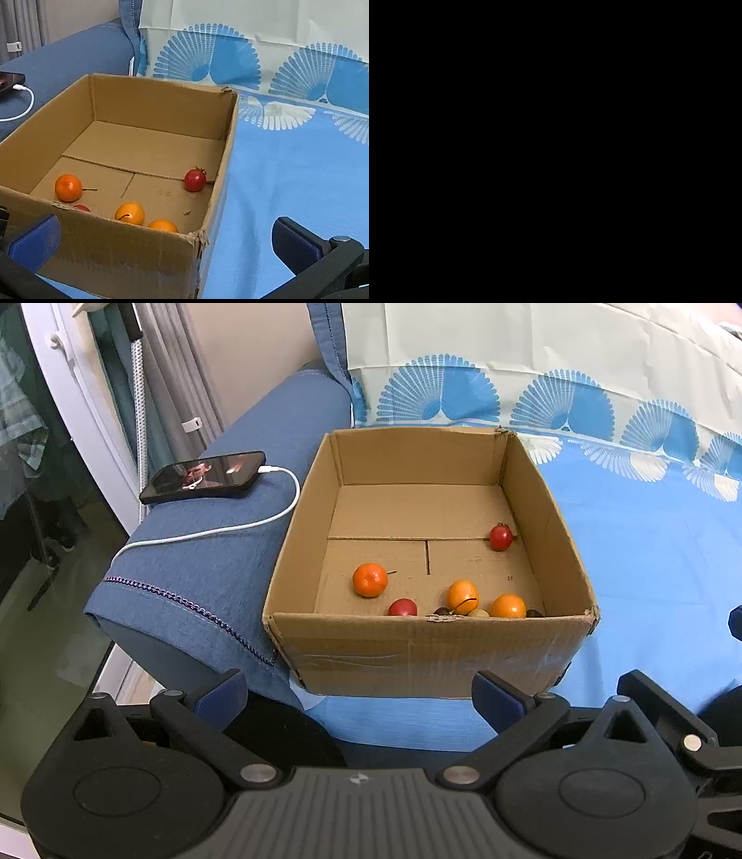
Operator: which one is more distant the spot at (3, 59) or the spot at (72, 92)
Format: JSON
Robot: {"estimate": "spot at (3, 59)"}
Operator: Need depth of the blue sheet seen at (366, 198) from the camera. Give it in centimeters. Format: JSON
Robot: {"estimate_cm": 49.3}
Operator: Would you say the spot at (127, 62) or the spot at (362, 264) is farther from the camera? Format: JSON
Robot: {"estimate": "spot at (127, 62)"}
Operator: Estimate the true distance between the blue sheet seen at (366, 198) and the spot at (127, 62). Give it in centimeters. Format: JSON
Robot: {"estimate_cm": 60.2}
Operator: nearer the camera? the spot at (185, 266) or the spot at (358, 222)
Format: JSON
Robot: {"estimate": "spot at (185, 266)"}
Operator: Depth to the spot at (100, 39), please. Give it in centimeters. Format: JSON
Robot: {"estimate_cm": 73.1}
